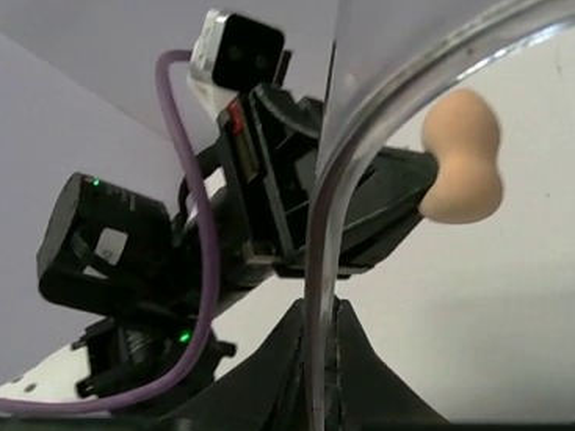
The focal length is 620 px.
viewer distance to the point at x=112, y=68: 966 mm
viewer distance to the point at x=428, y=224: 624 mm
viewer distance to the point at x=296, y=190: 303 mm
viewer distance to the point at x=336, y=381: 94 mm
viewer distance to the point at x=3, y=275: 901 mm
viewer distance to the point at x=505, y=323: 498 mm
